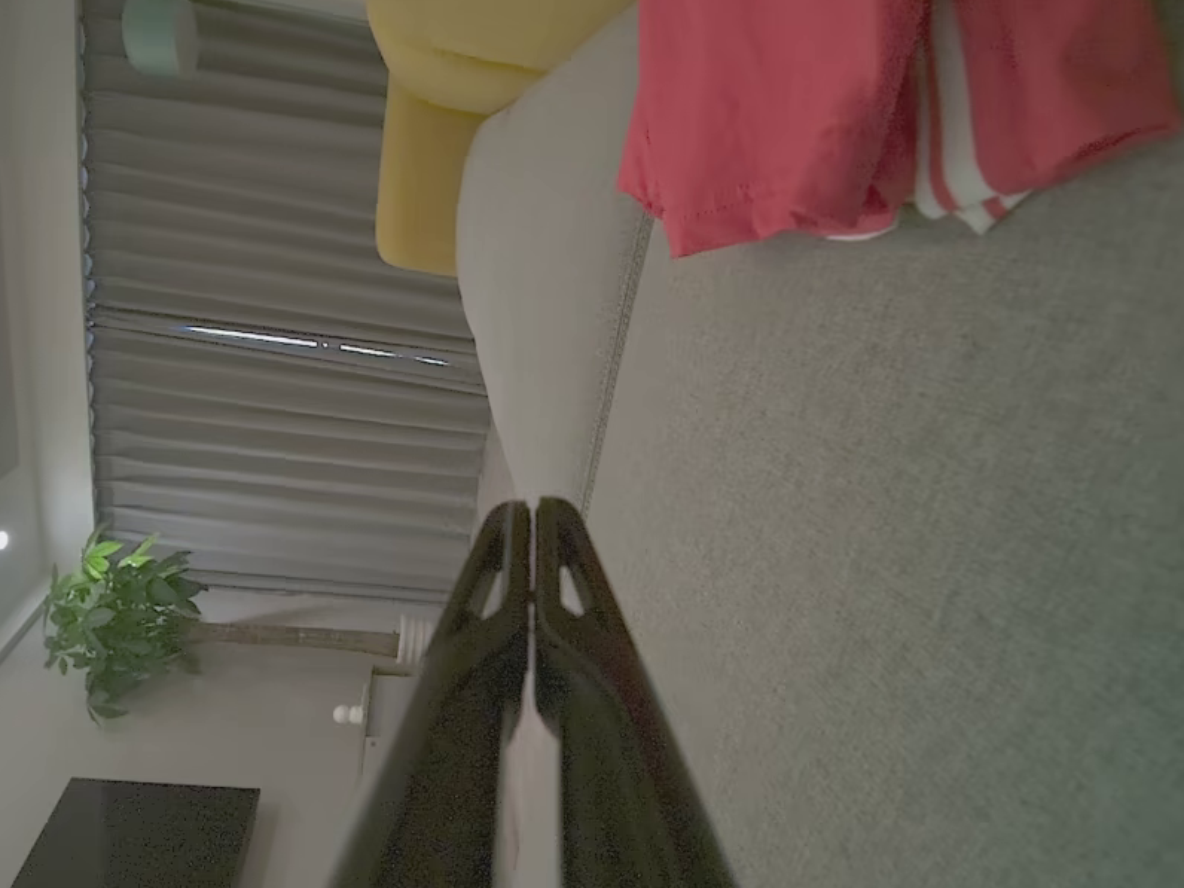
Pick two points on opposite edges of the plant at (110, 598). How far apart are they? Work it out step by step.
Real span: about 65.4 cm
Endpoints: (82, 552), (157, 673)
Span in pixels = sqrt((157 - 82)^2 + (673 - 552)^2) = 142 px
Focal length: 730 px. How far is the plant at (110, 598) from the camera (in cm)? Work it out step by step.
Depth = focal length * real span / span in pixels = 730 * 65.4 / 142 = 336.2 cm
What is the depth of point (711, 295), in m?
0.28
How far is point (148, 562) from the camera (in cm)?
339.3
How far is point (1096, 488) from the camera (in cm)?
12.5
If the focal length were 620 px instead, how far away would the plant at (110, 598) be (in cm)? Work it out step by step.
Depth = focal length * real span / span in pixels = 620 * 65.4 / 142 = 285.5 cm
